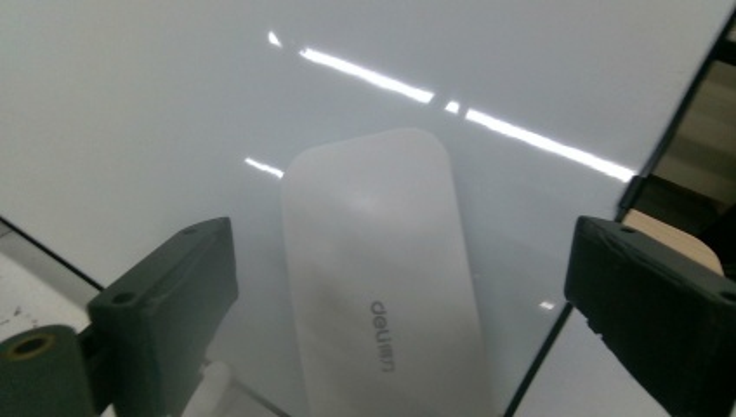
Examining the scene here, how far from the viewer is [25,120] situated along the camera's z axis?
0.188m

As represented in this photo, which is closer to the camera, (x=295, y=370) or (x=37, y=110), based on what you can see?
(x=295, y=370)

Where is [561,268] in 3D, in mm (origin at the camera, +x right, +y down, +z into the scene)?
(74, 23, 143)

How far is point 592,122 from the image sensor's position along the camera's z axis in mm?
144

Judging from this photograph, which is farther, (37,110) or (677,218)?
(677,218)

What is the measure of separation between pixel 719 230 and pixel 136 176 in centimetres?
152.6

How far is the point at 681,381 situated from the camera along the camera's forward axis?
0.205 feet

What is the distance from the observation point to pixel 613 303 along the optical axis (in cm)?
7.7

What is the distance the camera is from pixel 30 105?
18.8 cm

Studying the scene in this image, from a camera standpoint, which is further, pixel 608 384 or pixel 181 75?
pixel 608 384

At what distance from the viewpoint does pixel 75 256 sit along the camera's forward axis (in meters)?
0.181

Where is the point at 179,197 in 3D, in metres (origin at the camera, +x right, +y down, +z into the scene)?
(-0.086, -0.005, 0.172)

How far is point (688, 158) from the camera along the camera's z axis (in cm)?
128.4

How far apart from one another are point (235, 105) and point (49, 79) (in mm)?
102

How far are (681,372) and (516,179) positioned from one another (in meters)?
0.094

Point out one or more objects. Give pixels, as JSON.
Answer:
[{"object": "eraser", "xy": [382, 278]}]

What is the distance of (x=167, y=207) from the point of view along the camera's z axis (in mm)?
173

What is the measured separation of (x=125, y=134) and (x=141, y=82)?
0.085ft
